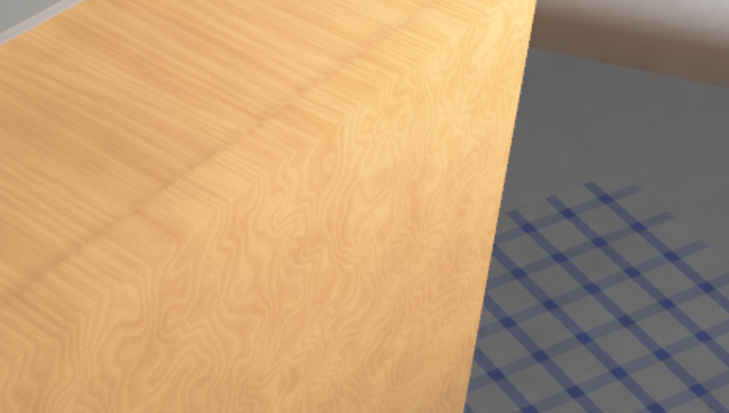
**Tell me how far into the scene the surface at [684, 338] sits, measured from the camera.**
110.2 cm

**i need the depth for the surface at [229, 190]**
30.5 cm

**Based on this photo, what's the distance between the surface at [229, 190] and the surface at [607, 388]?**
78.8 cm

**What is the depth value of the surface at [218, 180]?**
30.7 cm

